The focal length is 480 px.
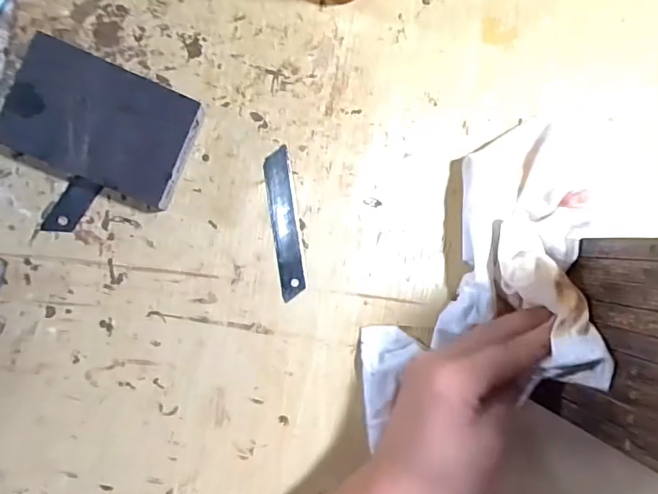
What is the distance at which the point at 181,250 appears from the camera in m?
0.316

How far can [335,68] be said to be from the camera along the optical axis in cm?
33.1

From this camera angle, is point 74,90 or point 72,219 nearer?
point 74,90

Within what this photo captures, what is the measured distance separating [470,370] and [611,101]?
24.2 cm

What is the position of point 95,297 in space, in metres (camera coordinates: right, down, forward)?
(-0.149, 0.032, 0.310)

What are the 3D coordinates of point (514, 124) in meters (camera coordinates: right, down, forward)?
(0.135, -0.089, 0.347)

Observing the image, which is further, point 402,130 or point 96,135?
point 402,130

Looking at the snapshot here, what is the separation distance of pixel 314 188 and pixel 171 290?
11.6 centimetres

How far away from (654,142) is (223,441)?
38.3cm

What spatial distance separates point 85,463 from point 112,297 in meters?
0.107

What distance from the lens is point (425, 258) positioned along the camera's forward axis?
0.338 meters

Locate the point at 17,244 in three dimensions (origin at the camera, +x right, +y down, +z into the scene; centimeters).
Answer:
(-19.5, -0.2, 30.5)

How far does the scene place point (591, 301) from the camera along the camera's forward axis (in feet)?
0.916

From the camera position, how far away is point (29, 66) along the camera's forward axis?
287 millimetres

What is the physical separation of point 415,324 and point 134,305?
0.187 metres

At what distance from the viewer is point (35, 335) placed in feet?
0.995

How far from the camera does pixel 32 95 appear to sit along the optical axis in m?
0.279

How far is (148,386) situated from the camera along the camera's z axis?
0.313 meters

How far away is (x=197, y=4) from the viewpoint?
319mm

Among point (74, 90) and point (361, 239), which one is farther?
point (361, 239)

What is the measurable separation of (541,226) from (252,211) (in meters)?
0.189
